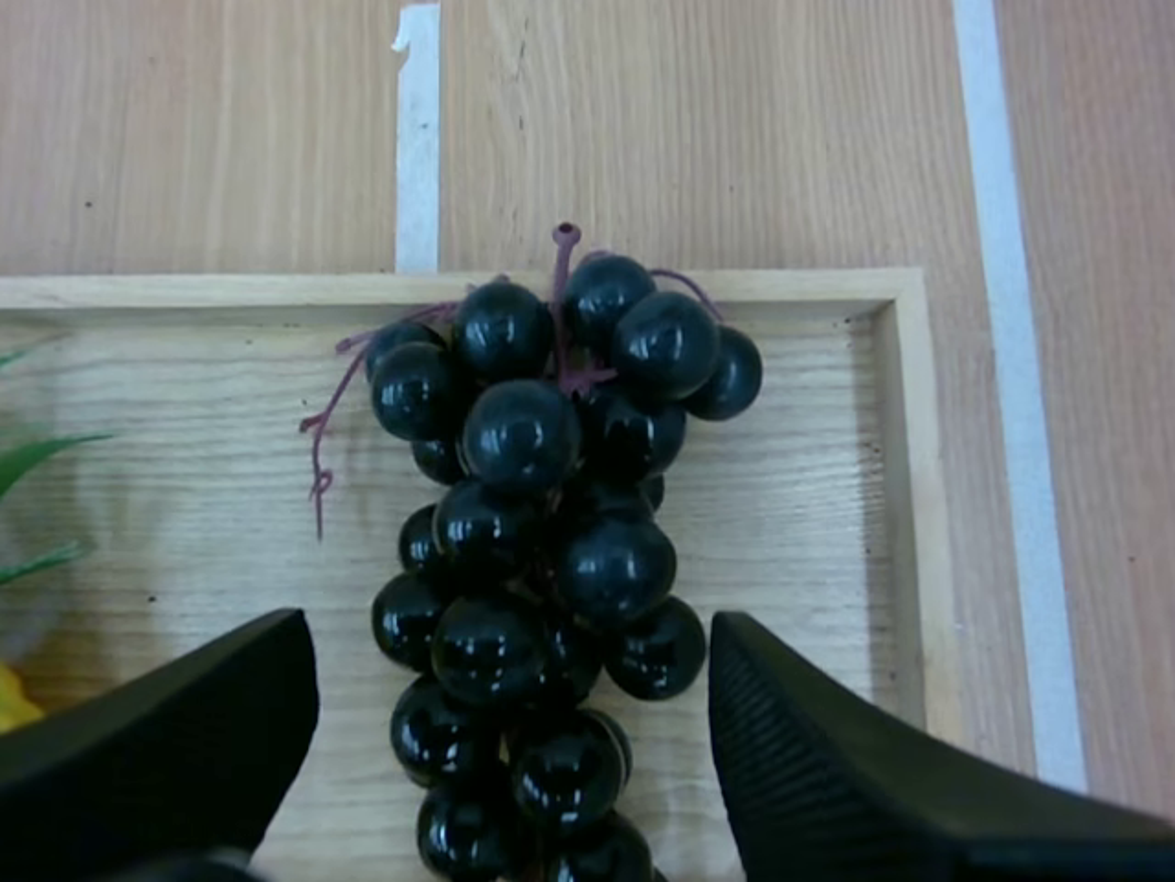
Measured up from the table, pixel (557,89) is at 0.0 in.
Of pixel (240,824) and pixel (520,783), pixel (520,783) is lower.
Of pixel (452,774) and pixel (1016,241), pixel (1016,241) is lower.
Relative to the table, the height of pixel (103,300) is 1.0 in.
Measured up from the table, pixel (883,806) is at 5.0 in.
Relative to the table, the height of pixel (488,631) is 2.5 in.
